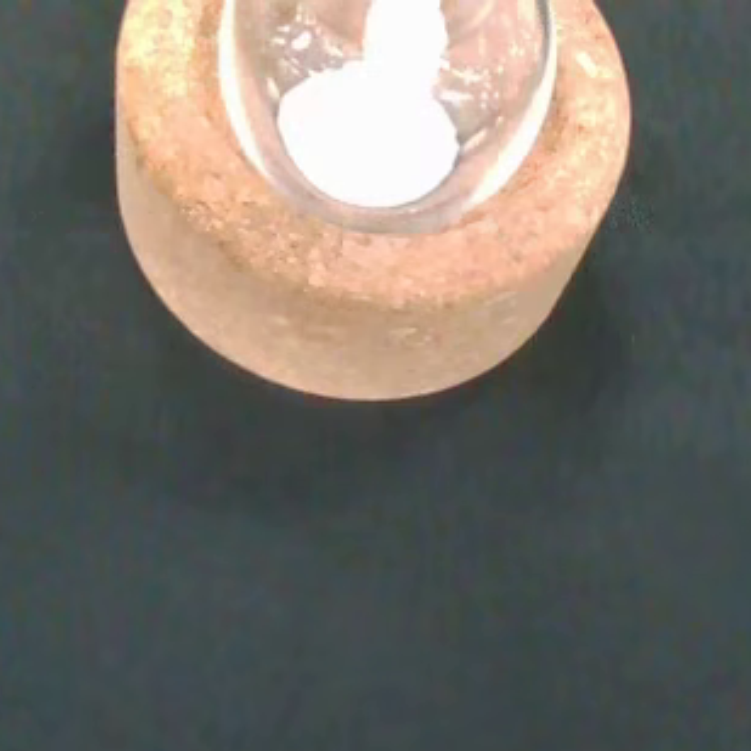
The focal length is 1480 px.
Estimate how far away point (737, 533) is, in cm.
24.1
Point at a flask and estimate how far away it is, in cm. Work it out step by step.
Pixel: (380, 110)
Edges: (229, 115), (545, 115)
Size in pixels = 545 - 229 = 316 px
True size ≈ 4.8 cm
Distance = focal length * true size / size in pixels = 1480 * 4.8 / 316 = 22.5 cm
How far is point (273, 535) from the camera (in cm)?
22.9
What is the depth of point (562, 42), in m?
0.23
